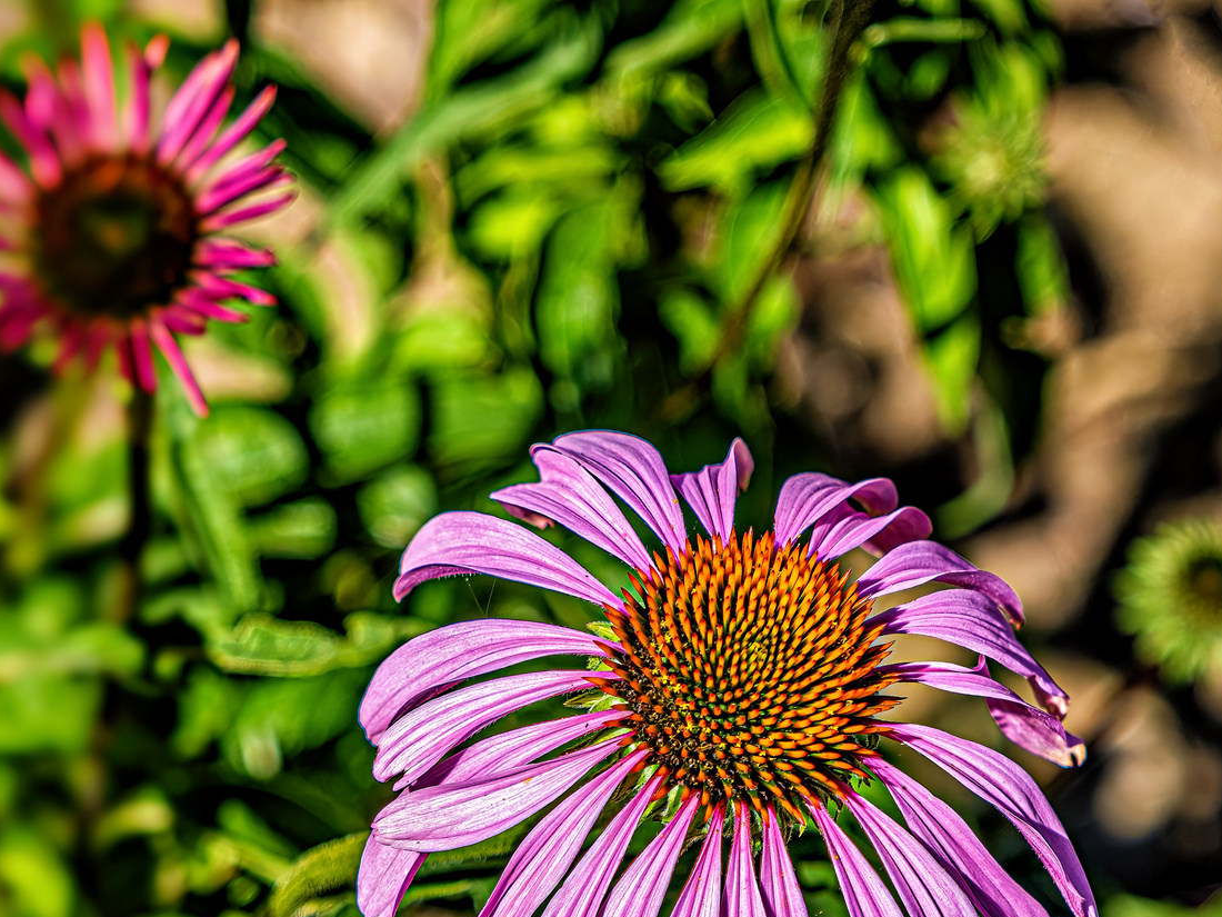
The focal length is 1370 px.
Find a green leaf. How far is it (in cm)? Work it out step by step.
Position in the image: (464, 119)
Edges: (332, 208), (597, 36)
Size in the image = √((597 − 332)² + (208 − 36)²) = 316 px
Real size ≈ 4.4 cm
Depth = focal length × real size ÷ size in the image = 1370 × 4.4 ÷ 316 = 19.1 cm
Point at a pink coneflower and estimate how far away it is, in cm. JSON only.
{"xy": [717, 765], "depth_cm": 15.7}
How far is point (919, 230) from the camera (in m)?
0.203
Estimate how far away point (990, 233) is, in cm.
21.7
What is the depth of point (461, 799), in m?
0.147
